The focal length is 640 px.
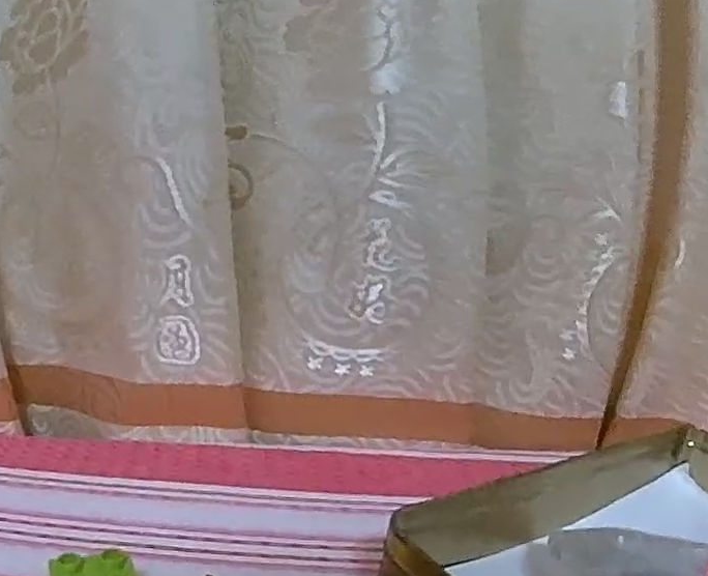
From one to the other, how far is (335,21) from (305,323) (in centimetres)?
18.7

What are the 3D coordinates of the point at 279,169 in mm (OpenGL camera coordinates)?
(-41, 71, -375)

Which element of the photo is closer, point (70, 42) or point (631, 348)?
point (70, 42)

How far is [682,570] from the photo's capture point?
0.208 m

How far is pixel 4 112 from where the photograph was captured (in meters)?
0.351

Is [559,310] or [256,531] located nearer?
[256,531]

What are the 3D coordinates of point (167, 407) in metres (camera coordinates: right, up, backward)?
(-0.117, -0.075, -0.381)

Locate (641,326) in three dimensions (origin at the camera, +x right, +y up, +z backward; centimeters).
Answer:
(21.5, -1.7, -43.8)

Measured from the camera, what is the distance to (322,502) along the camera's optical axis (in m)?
0.333

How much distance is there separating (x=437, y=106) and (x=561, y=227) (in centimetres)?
11.6

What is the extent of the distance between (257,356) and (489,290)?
162 millimetres

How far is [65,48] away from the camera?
1.075 ft

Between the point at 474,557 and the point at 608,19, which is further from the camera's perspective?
the point at 608,19

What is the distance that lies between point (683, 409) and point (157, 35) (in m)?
0.455

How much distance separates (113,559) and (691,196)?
414 millimetres

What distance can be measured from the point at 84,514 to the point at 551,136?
1.188 ft

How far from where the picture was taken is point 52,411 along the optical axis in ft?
1.278

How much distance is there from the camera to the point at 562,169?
400mm

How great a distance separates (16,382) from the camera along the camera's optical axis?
378 mm

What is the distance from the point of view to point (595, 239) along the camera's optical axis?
409 millimetres

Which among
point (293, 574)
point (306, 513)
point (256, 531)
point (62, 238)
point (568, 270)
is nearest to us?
point (293, 574)

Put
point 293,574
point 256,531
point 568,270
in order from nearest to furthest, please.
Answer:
point 293,574
point 256,531
point 568,270

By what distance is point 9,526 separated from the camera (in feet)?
0.858
